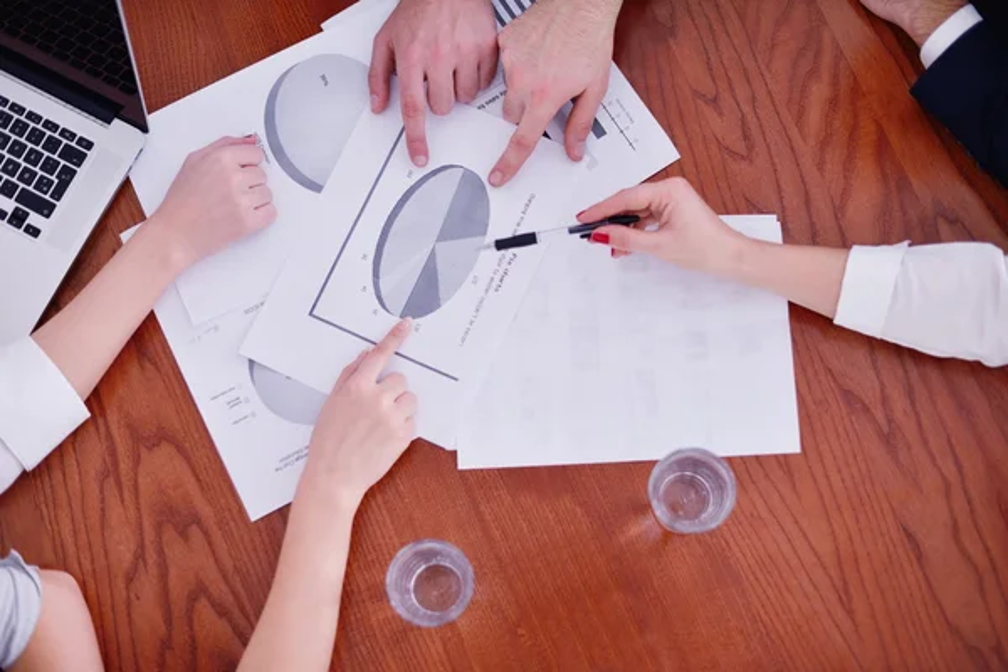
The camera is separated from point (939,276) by 106.7 cm.
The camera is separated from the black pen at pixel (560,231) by 110.6 cm.
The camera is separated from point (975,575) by 103.6 cm.
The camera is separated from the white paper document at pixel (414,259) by 110.3 cm.
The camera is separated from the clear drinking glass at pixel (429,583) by 105.6 cm.
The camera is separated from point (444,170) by 111.7 cm.
